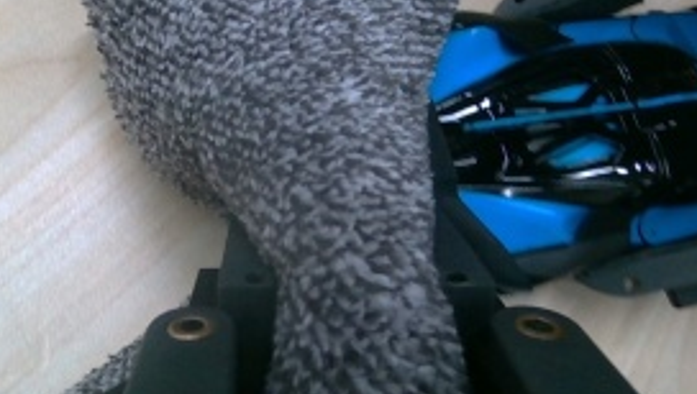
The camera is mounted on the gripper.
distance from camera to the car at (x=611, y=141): 12.8 centimetres.
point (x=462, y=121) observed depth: 12.1 centimetres.
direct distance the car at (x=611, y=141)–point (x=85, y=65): 12.0 centimetres.
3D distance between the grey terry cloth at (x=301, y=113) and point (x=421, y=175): 2.0 centimetres.
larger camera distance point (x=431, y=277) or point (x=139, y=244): Point (x=139, y=244).
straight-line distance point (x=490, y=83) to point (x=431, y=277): 6.6 centimetres.
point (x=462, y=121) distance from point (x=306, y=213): 5.7 centimetres.
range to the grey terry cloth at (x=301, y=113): 8.2 centimetres.
